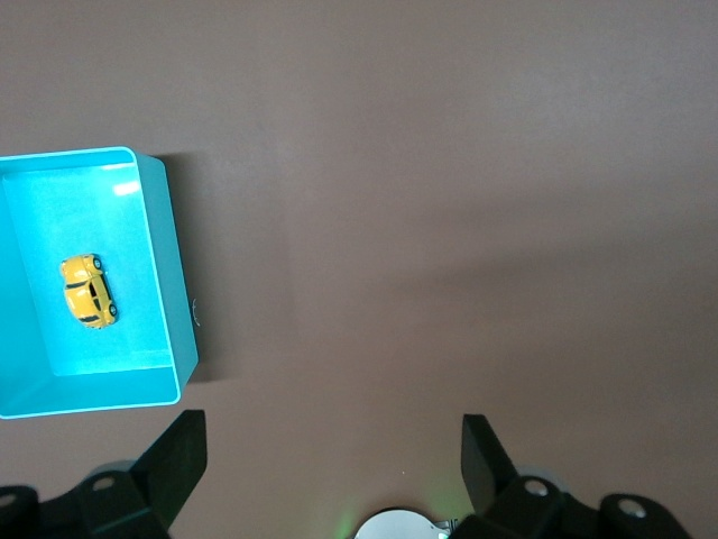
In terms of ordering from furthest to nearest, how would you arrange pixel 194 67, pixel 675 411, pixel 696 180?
pixel 675 411
pixel 696 180
pixel 194 67

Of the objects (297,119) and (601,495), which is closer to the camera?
(297,119)

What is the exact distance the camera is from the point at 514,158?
0.601 meters

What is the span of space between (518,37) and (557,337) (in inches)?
16.82

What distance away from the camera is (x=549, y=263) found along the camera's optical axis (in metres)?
0.634

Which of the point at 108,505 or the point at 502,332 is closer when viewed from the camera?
the point at 108,505

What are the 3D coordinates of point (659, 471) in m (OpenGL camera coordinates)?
(0.494, -0.327, -0.718)

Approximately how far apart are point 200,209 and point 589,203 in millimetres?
550

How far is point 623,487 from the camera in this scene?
72.3 cm

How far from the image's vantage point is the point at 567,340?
66.2 centimetres

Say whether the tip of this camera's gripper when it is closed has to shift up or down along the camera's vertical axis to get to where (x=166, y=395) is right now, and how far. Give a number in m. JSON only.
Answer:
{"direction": "down", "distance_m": 0.099}

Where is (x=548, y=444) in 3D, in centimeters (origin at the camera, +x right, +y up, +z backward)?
(30.1, -27.5, -70.0)

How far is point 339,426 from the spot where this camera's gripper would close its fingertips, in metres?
0.546

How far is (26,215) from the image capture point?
1.971 ft

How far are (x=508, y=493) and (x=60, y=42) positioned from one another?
70.7 cm

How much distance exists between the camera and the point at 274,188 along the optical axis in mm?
600

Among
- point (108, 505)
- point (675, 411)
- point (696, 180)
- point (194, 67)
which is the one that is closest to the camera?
point (108, 505)

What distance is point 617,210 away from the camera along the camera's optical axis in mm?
620

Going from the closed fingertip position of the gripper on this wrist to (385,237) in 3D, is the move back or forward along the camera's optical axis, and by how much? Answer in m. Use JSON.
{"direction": "forward", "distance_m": 0.454}

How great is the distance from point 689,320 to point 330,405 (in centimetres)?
56.7

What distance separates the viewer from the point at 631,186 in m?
0.614

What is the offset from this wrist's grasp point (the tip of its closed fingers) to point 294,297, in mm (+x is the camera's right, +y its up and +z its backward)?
(-89, 29, -470)

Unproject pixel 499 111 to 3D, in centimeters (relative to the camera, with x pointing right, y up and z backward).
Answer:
(18.6, 22.0, -58.7)

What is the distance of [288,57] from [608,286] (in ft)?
1.832

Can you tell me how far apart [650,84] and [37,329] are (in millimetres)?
928

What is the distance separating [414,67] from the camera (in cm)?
57.2

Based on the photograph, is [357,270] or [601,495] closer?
[357,270]
